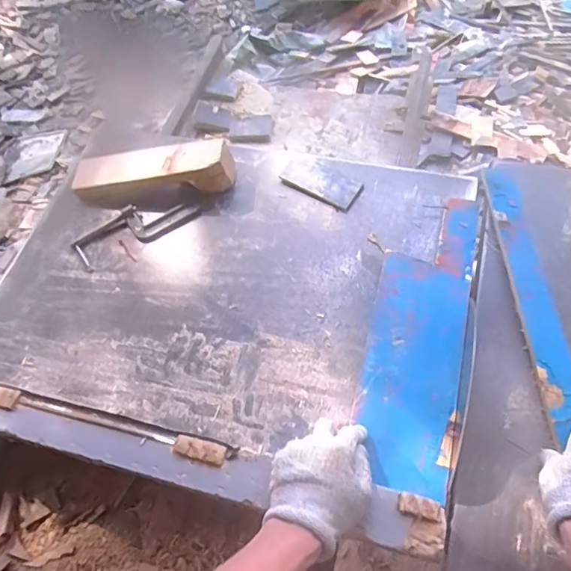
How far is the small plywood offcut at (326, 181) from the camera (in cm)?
81.1
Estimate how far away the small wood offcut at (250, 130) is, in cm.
100.5
